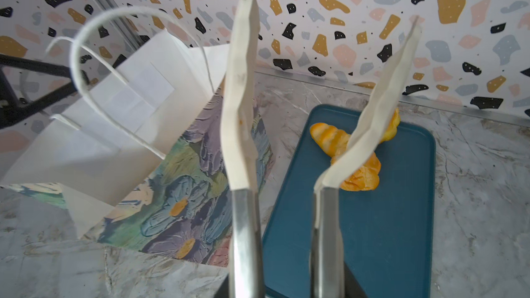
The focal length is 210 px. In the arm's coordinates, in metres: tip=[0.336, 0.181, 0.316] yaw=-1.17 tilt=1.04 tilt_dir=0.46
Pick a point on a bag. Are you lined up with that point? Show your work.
Bag: at (176, 187)
Where the gripper would land if it went straight down: (305, 284)
Error right in the picture: about -0.105 m
Error up in the picture: about 0.064 m
Picture right, in the arm's axes = (cos(yaw), sin(yaw)) = (cos(-1.17), sin(-1.17)) = (0.390, -0.921)
Picture up, in the arm's axes = (-sin(yaw), cos(yaw)) = (0.921, 0.390)
Move = error right * picture right + error up * picture up = -0.105 * (0.390, -0.921) + 0.064 * (0.921, 0.390) = (0.018, 0.122) m
Goal = tip + move = (0.336, 0.181) + (0.018, 0.122) = (0.354, 0.303) m
Distance to move = sqrt(0.018^2 + 0.122^2) = 0.123 m
Lined up (within 0.02 m)? 0.123 >= 0.02, so no
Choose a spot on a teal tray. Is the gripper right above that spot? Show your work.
Teal tray: at (368, 236)
Where the gripper would land if it went straight down: (305, 284)
Error right in the picture: about 0.112 m
Error up in the picture: about 0.065 m
Picture right, in the arm's axes = (cos(yaw), sin(yaw)) = (cos(-1.17), sin(-1.17)) = (0.390, -0.921)
Picture up, in the arm's axes = (-sin(yaw), cos(yaw)) = (0.921, 0.390)
Move = error right * picture right + error up * picture up = 0.112 * (0.390, -0.921) + 0.065 * (0.921, 0.390) = (0.104, -0.078) m
Goal = tip + move = (0.336, 0.181) + (0.104, -0.078) = (0.440, 0.103) m
Distance to move = sqrt(0.104^2 + (-0.078)^2) = 0.130 m
Lined up (within 0.02 m)? 0.130 >= 0.02, so no
